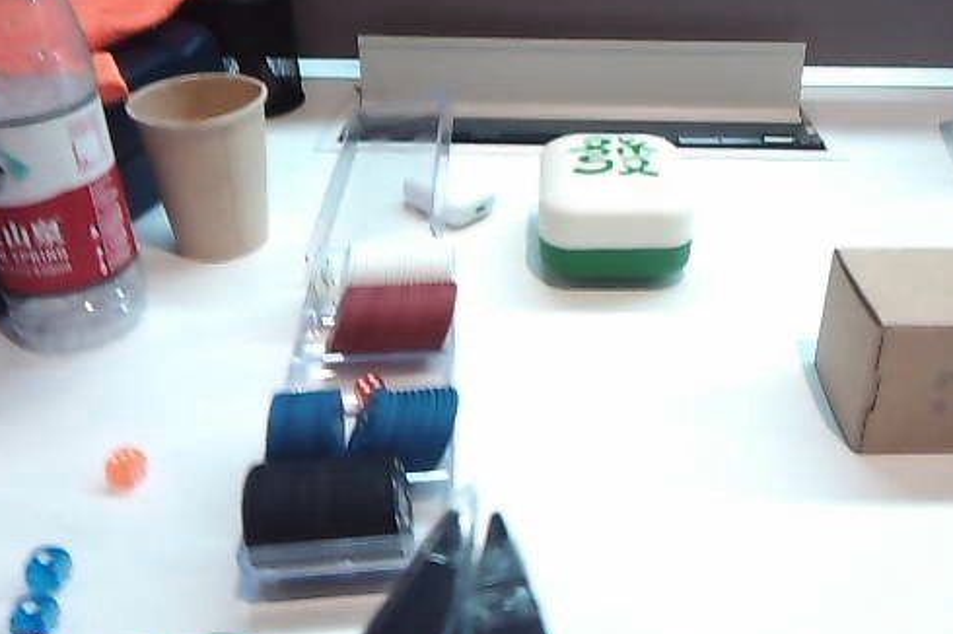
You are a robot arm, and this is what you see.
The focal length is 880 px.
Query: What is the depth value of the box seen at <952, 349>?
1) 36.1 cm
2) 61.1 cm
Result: 1
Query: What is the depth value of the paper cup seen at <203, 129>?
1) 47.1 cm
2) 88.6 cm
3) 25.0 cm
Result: 1
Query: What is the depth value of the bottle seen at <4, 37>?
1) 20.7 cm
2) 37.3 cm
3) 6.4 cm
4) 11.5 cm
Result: 2
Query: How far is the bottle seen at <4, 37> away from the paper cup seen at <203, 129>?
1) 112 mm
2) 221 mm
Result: 1
